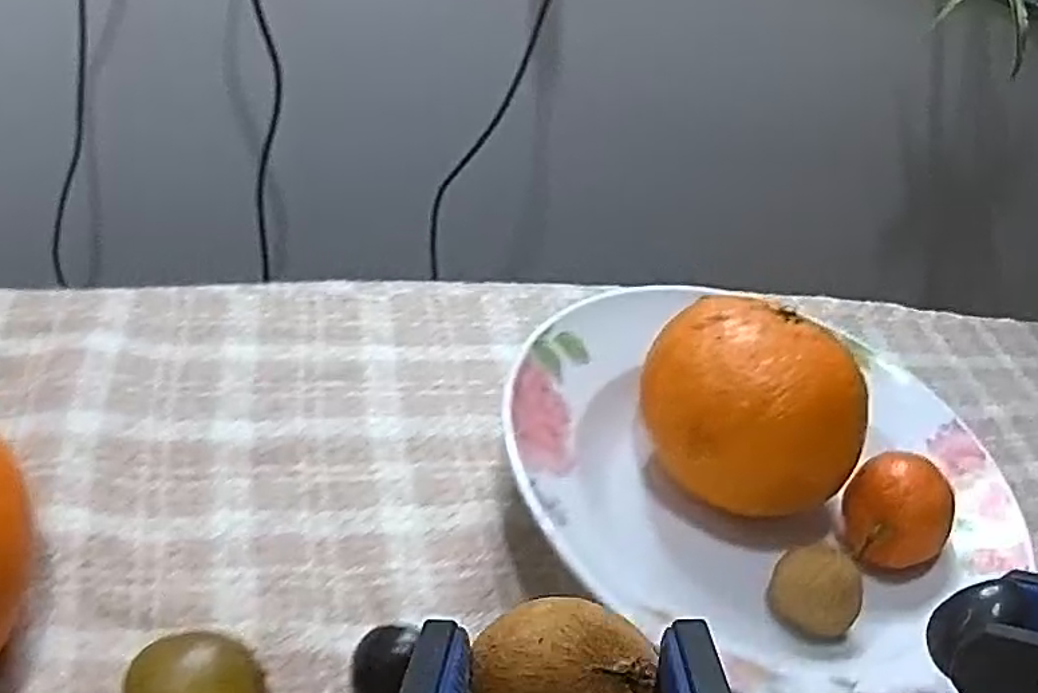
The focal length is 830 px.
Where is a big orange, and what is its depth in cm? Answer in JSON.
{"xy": [756, 404], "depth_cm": 22.7}
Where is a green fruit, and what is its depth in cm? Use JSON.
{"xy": [197, 688], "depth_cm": 15.3}
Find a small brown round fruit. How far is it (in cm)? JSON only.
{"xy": [563, 681], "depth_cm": 11.5}
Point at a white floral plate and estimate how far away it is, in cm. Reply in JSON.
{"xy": [682, 579], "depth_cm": 23.8}
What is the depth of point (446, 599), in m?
0.22
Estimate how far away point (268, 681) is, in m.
0.19
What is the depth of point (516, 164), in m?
0.50
